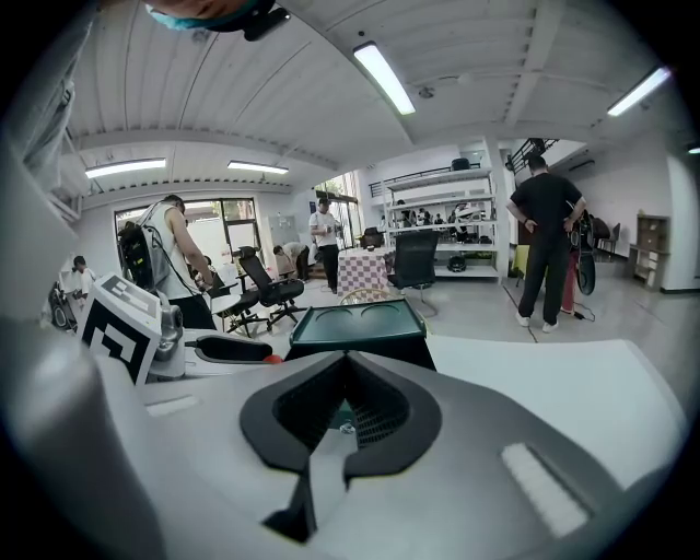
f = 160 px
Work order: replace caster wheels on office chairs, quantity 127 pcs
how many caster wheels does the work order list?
The work order lists 127 pcs.
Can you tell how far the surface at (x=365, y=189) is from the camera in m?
5.65
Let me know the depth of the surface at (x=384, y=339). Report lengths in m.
0.27
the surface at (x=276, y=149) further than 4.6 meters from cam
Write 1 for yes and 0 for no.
0
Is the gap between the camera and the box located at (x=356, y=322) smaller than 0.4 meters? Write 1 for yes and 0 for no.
1
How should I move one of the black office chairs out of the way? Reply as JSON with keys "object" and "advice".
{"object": "black office chair", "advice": "Hold it by the backrest and roll it slowly on its casters, keeping clear of people nearby."}
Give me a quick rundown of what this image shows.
A fisheye view past a grey gripper shows a bright workshop-like room with several people, black office chairs, white shelving and a table with a checkered cloth.
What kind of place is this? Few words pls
Indoor workshop or lab space
